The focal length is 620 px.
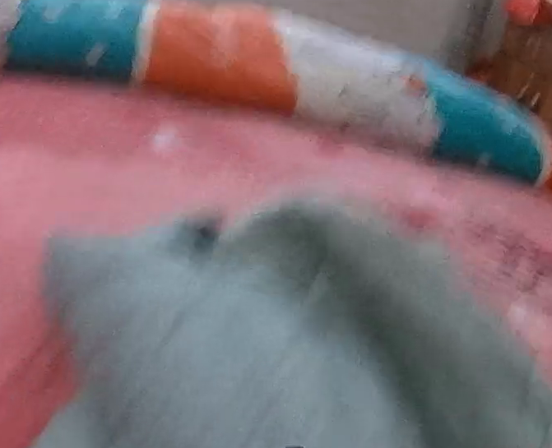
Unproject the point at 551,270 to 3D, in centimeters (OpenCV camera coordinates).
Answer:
(35.9, 4.7, 73.2)

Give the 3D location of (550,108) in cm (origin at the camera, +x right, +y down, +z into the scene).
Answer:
(91.3, -39.3, 184.6)

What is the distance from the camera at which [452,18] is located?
2.289m

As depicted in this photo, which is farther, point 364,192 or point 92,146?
point 364,192

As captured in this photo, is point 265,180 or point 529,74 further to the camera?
point 529,74

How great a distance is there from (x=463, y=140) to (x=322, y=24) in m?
1.361

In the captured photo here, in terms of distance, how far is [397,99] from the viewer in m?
0.992

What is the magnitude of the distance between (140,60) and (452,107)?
526mm

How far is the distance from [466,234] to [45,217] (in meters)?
0.499

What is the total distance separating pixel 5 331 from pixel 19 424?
0.079m

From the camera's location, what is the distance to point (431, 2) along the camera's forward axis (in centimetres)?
225.8

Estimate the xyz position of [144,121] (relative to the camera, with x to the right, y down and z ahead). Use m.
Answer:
(-0.166, -0.135, 0.774)

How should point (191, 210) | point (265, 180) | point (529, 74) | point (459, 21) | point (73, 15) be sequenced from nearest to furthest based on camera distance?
point (191, 210)
point (265, 180)
point (73, 15)
point (529, 74)
point (459, 21)

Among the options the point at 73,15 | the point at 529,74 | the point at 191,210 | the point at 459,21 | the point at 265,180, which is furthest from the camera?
the point at 459,21

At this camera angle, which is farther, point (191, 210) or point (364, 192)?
point (364, 192)

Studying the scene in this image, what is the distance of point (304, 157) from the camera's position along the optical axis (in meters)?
0.814

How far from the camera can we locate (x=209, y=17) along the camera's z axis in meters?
0.968

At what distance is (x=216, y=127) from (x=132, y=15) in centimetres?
24.8

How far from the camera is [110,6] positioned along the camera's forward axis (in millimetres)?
898

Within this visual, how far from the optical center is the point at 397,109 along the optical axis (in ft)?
3.234

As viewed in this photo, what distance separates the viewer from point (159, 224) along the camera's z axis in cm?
53.2

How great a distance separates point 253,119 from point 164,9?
0.238m

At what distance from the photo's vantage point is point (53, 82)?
2.754 feet
